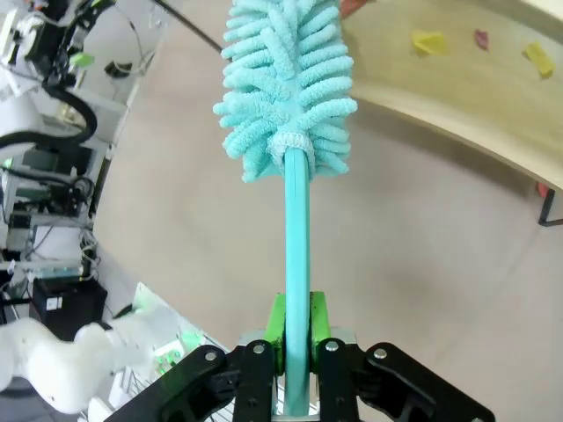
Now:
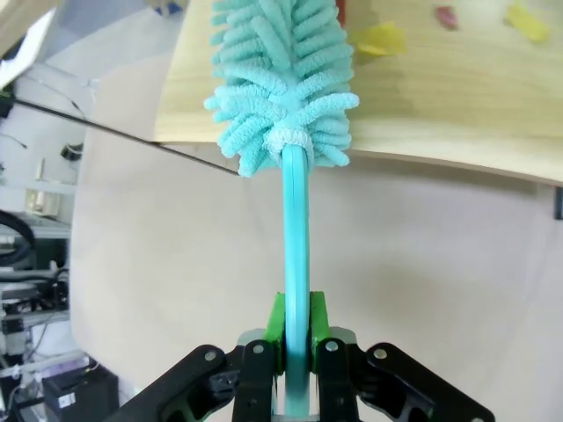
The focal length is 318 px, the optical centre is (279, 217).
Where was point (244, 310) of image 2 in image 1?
[268, 228]
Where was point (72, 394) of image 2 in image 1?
[60, 299]
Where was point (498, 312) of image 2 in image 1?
[474, 282]
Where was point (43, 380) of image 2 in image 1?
[35, 280]
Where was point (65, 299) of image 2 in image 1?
[76, 206]
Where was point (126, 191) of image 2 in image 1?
[186, 108]
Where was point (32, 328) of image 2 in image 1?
[37, 227]
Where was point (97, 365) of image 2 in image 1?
[90, 276]
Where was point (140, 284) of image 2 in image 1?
[178, 190]
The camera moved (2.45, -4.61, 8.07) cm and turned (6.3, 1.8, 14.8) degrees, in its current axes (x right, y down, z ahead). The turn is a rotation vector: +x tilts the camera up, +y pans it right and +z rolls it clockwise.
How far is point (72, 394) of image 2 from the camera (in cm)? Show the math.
Match in image 1: (60, 299)
Lens distortion: too large to triangulate
Depth by eye: about 139.7 cm
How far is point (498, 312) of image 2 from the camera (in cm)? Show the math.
Match in image 1: (474, 282)
Lens distortion: too large to triangulate
Depth by eye: about 28.2 cm
